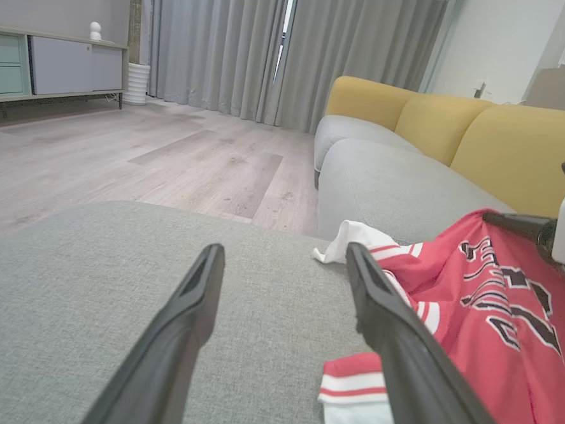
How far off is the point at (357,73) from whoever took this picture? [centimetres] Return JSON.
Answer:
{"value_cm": 338.1}
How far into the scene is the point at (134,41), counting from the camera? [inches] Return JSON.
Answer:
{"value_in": 111.0}
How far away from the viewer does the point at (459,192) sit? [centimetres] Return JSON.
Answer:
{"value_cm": 90.8}
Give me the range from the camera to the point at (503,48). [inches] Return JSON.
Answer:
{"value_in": 74.7}
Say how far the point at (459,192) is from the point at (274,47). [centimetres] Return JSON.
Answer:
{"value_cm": 303.1}
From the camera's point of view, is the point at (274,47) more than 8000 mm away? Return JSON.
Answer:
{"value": false}
